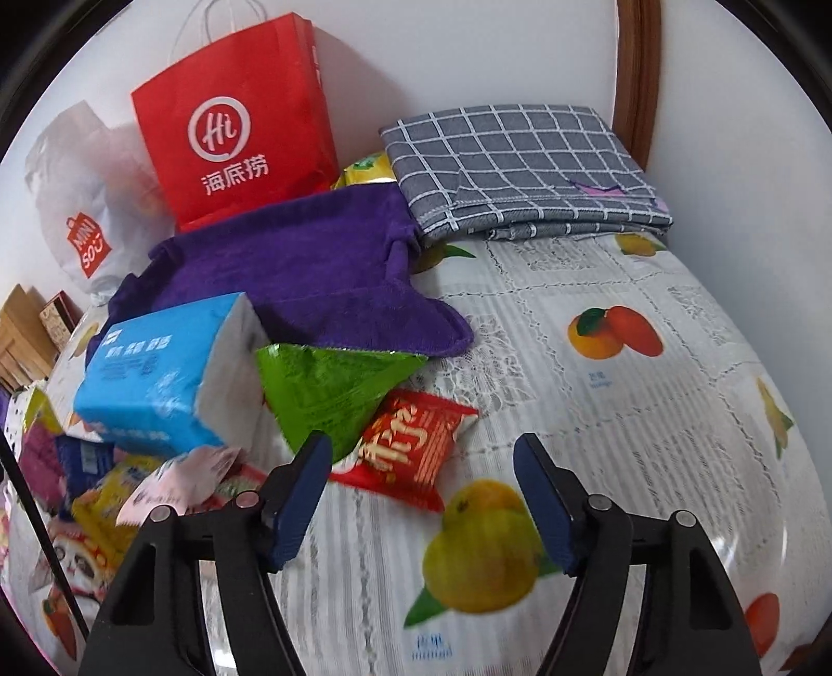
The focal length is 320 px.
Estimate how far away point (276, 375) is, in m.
0.127
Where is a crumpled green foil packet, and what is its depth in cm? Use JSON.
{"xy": [328, 395], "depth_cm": 13.7}
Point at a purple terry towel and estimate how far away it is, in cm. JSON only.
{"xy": [291, 276], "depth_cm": 26.9}
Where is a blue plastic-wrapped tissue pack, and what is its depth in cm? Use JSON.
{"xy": [156, 380], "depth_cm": 12.6}
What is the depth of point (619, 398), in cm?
16.4
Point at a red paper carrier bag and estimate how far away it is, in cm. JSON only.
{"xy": [234, 120], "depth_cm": 23.7}
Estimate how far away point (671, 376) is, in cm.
16.8
